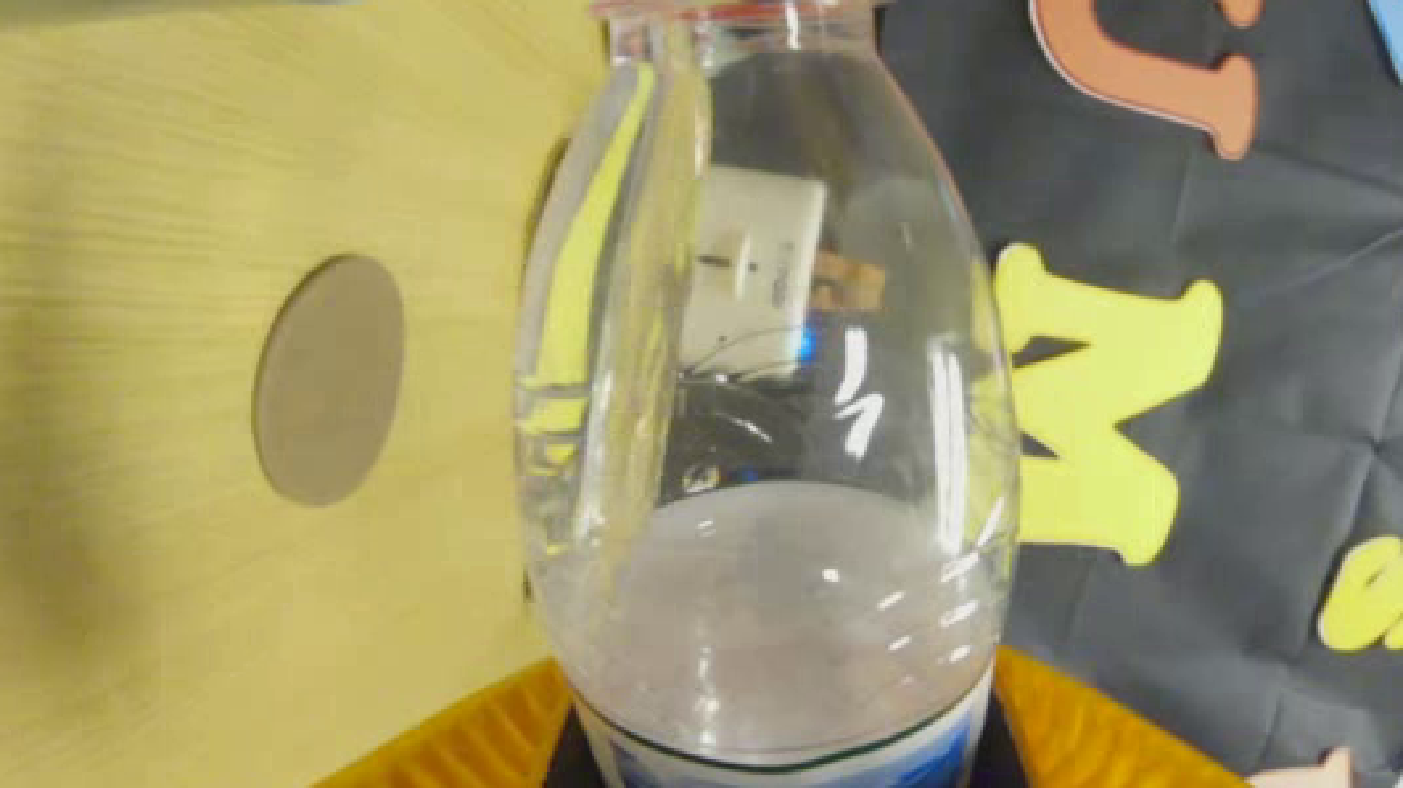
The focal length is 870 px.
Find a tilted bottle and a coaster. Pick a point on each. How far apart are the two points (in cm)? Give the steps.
Tilted bottle: at (764, 392), depth ≈ 8.5 cm
Coaster: at (328, 376), depth ≈ 34.4 cm
Gap across the image ≈ 19.9 cm
Depth gap = 34.4 − 8.5 = 25.9 cm
Straight-line distance = √(gap across the image² + depth gap²) = √(19.9² + 25.9²) = 32.7 cm
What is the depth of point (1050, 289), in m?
0.864
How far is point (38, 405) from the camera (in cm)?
18.0
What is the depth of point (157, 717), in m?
0.230
